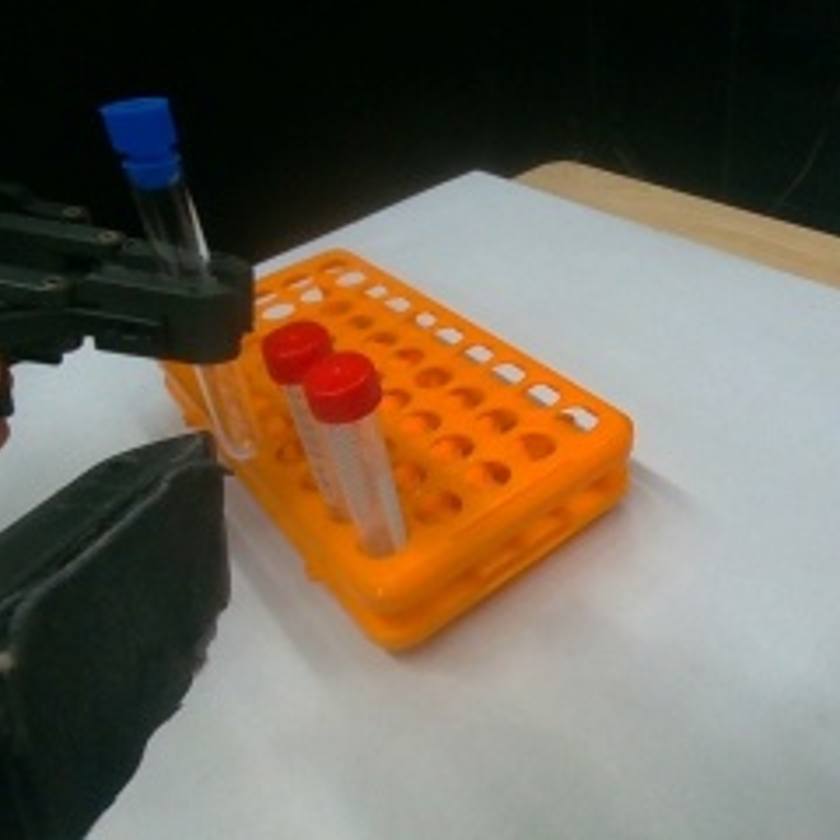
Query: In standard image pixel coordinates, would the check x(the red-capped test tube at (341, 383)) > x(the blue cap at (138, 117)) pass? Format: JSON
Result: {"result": "yes"}
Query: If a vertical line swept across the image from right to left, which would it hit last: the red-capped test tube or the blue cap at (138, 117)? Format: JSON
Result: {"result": "the blue cap"}
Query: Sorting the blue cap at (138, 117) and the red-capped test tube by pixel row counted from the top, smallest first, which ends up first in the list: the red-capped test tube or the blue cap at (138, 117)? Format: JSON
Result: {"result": "the blue cap"}
